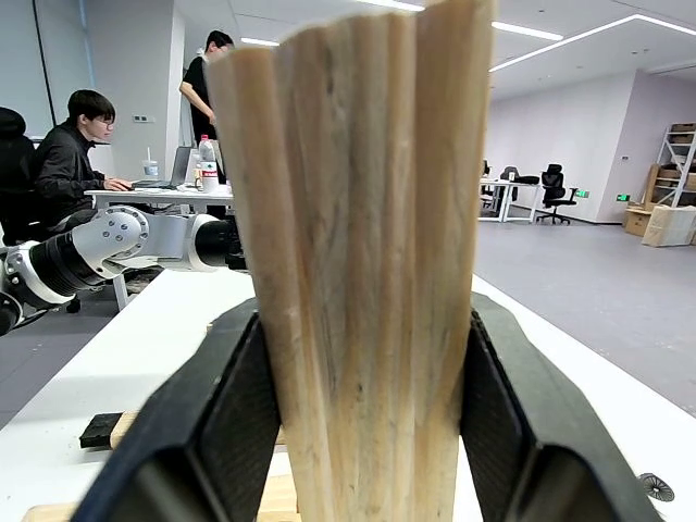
point (460, 298) distance from lens = 6.7cm
the leg @ (359, 250) distance from lens = 6.5cm
point (309, 395) distance from lens = 7.6cm
point (419, 150) distance from lens = 6.0cm
point (405, 303) distance from lens = 6.7cm
point (340, 438) distance from lens = 8.0cm
point (501, 327) depth estimate = 6.7cm
